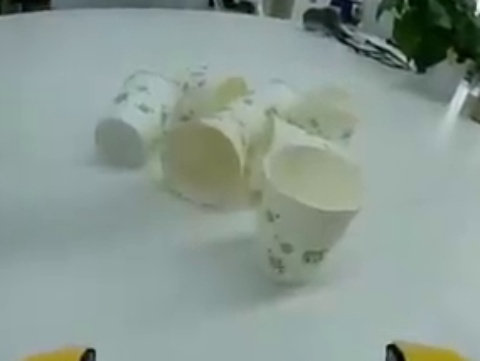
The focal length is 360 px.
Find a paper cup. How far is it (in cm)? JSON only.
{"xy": [307, 206], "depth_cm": 20.3}
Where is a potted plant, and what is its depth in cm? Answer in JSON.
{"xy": [438, 24], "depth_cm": 64.7}
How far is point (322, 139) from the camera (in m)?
0.32
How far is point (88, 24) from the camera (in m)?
0.76
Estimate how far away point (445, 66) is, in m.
0.74
